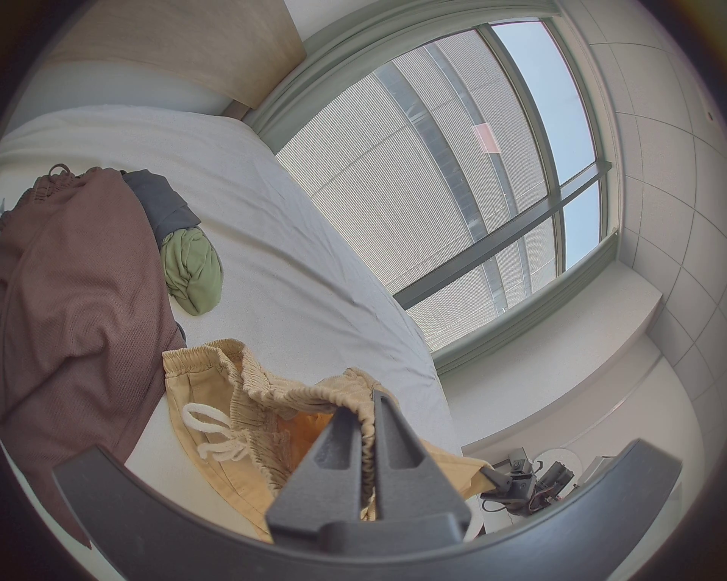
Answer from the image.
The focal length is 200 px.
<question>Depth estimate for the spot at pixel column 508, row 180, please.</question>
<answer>112.1 cm</answer>
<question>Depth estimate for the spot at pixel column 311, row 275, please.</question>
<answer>56.1 cm</answer>
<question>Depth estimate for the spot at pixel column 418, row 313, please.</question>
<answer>162.2 cm</answer>
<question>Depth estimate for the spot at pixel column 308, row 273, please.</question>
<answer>55.2 cm</answer>
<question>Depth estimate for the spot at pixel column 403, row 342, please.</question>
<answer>99.7 cm</answer>
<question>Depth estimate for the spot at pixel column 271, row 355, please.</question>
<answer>30.5 cm</answer>
